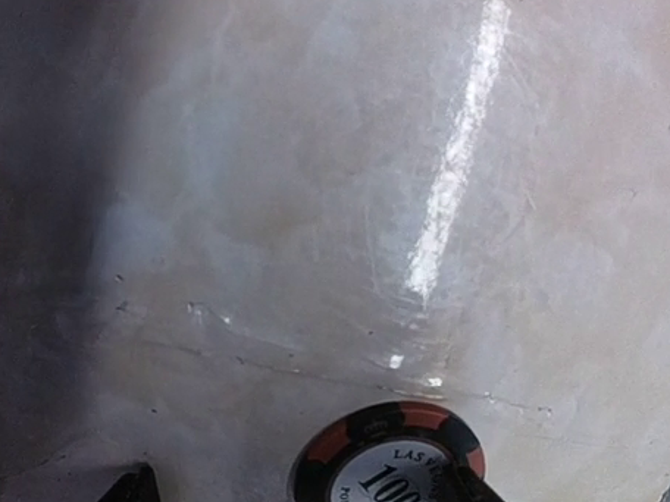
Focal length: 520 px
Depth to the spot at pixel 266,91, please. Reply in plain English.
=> Approximately 3.2in.
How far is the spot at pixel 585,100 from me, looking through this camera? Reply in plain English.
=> Roughly 3.5in.
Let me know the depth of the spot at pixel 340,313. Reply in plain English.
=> 3.6in.
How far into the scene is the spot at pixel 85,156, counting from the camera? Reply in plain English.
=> Around 3.1in.
